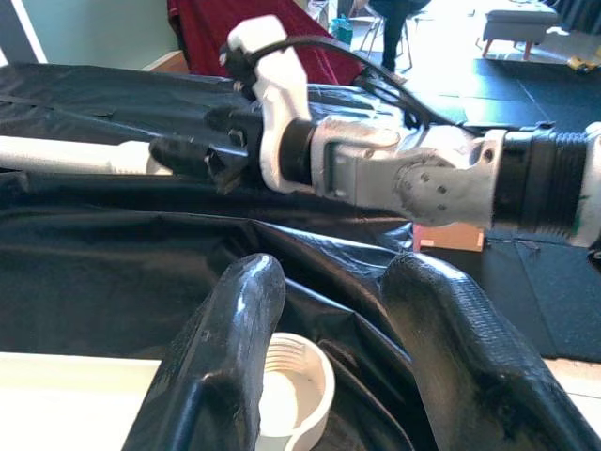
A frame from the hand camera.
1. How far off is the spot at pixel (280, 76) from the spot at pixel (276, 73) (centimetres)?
0.3 cm
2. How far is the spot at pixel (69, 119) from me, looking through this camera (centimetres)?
41.5 cm
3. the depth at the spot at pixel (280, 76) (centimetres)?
23.9 cm
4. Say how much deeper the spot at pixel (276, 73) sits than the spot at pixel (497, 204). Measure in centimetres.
3.8 cm
